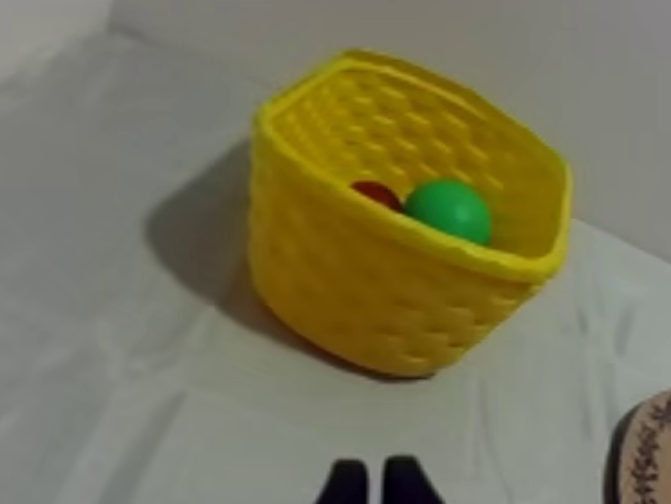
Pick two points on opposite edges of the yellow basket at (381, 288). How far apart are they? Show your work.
Physical span ≈ 17.6 cm
Edge pixels: (256, 122), (518, 304)
Span in pixels = √((518 − 256)² + (304 − 122)²) = 319 px
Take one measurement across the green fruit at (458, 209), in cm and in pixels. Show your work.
Physical span ≈ 6.0 cm
Edge pixels: (412, 192), (490, 221)
Span in pixels = √((490 − 412)² + (221 − 192)²) = 83 px
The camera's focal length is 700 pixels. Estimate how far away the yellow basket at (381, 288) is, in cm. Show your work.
Depth = focal length × physical span ÷ span in pixels = 700 × 17.6 ÷ 319 = 38.6 cm
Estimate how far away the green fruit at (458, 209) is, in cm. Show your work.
Depth = focal length × physical span ÷ span in pixels = 700 × 6.0 ÷ 83 = 50.6 cm
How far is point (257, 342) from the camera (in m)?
0.415
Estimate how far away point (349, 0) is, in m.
0.635
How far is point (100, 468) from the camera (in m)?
0.312
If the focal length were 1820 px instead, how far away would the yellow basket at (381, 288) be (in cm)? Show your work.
Depth = focal length × physical span ÷ span in pixels = 1820 × 17.6 ÷ 319 = 100.4 cm
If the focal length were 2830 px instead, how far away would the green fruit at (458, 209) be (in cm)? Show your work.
Depth = focal length × physical span ÷ span in pixels = 2830 × 6.0 ÷ 83 = 204.6 cm
